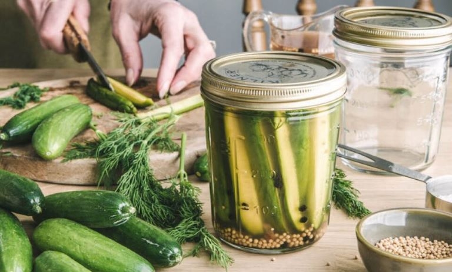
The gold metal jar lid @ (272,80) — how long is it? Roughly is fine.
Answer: About 9 centimetres
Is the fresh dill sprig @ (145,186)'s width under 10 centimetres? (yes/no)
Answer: Yes
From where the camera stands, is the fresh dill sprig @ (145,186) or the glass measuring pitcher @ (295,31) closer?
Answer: The fresh dill sprig
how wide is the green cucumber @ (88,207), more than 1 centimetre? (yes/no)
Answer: Yes
